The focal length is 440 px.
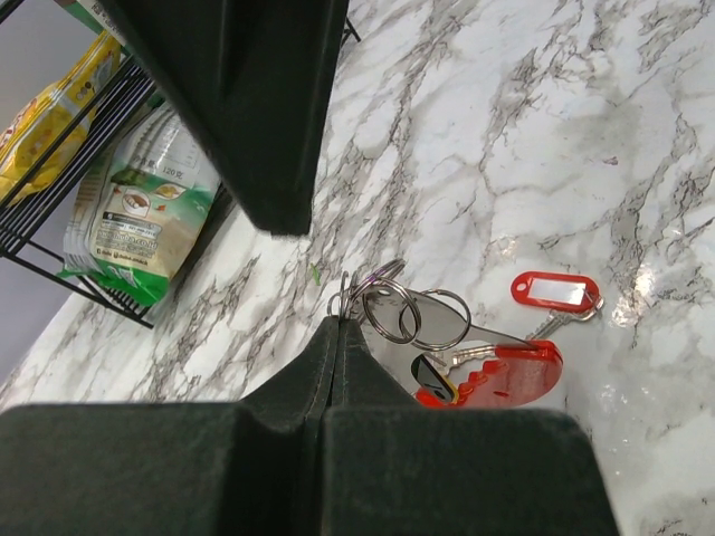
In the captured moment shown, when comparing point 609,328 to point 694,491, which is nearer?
point 694,491

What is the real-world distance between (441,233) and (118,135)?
0.34 meters

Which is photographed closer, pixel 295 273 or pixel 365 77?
pixel 295 273

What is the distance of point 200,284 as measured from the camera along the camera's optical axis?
17.74 inches

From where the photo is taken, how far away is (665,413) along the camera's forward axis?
198mm

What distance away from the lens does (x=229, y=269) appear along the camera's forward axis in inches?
17.17

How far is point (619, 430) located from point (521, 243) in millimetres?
123

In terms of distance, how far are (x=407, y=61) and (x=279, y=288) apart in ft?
0.92

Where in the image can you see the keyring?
(385, 310)

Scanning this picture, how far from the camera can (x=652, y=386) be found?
0.21 metres

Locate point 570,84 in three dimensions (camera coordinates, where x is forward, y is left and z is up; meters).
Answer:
(0.331, -0.160, 0.144)

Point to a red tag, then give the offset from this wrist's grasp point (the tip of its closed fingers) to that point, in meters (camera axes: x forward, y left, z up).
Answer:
[553,293], offset (0.105, -0.119, 0.007)

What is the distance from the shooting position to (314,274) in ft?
1.21

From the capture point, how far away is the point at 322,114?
101mm

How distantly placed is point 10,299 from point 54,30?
0.34 meters

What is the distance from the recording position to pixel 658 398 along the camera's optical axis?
0.20 metres

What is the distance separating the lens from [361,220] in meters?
0.37

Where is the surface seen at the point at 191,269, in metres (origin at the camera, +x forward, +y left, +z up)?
(0.473, 0.183, 0.004)

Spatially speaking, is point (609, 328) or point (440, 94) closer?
point (609, 328)
